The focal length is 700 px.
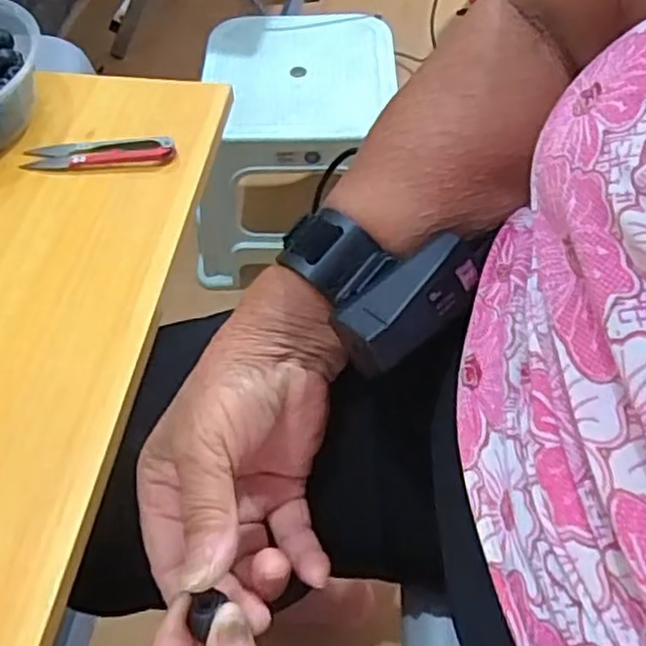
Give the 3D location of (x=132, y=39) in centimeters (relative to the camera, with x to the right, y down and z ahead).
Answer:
(-37.7, -56.4, 129.2)

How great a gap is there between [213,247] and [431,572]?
47.3 cm

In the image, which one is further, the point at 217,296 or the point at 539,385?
the point at 217,296

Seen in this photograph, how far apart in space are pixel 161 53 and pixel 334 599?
3.412 ft

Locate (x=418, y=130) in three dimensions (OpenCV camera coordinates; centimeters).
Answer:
(4.4, -9.1, 31.6)

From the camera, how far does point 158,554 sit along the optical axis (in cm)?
32.6

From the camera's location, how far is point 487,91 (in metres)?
0.309

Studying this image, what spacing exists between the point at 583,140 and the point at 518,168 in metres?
0.121

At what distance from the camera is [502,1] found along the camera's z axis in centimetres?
30.8

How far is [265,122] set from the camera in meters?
0.795

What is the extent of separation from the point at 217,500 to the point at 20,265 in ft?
0.675

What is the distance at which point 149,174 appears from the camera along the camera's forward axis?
44.5 cm

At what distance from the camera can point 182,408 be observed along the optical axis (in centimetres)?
32.0

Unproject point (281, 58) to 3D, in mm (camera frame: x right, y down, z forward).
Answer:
(-54, -344, 856)

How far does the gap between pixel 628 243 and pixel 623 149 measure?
2.6 cm

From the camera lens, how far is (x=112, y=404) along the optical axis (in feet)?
1.233

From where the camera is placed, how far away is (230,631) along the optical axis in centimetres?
29.1

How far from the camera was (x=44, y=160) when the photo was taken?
45.0cm

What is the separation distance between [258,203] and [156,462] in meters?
0.608

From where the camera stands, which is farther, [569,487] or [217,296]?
[217,296]
